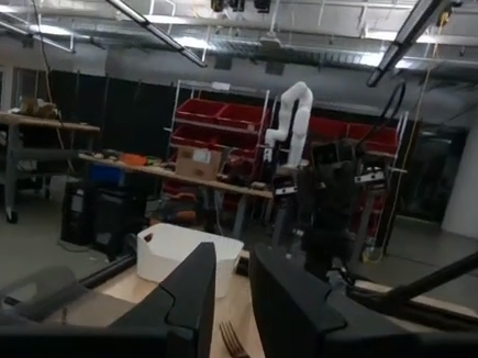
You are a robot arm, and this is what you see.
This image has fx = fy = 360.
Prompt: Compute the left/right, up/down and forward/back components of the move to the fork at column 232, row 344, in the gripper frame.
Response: 2.9 centimeters to the right, 31.6 centimeters down, 31.7 centimeters forward.

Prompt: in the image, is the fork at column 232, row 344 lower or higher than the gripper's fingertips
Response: Lower.

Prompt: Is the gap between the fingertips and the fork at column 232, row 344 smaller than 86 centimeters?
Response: Yep.

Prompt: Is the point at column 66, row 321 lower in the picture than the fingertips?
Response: Yep.

